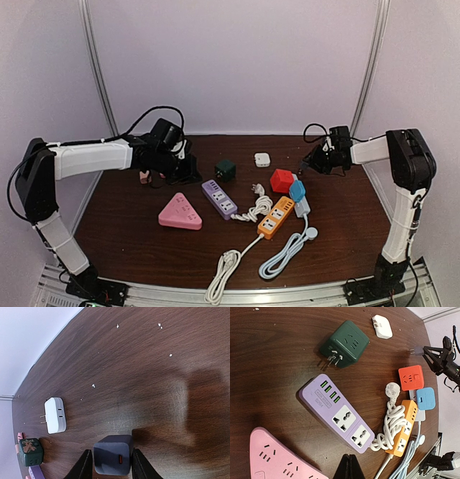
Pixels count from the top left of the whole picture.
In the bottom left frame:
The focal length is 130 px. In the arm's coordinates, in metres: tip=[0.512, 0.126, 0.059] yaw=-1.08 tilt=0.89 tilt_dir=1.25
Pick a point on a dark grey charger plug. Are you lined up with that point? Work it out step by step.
Dark grey charger plug: pixel (113, 454)
Where the gripper would land if lowered vertically: (112, 455)
Offset right in the image ≈ 0.011 m
Offset up in the image ≈ 0.006 m
Image right, in the arm's axes = (cos(yaw), sin(yaw)) = (cos(-1.08), sin(-1.08)) = (0.471, -0.882)
Image up, in the arm's axes = (-sin(yaw), cos(yaw)) = (0.882, 0.471)
Move = offset right × image right + offset up × image up = 0.011 × (0.471, -0.882) + 0.006 × (0.882, 0.471) = (0.010, -0.007) m
Goal = tip + move = (0.512, 0.126) + (0.010, -0.007) = (0.522, 0.119) m
Distance to move = √(0.010² + (-0.007)²) = 0.012 m
Lined up (within 0.02 m)? 0.012 < 0.02, so yes
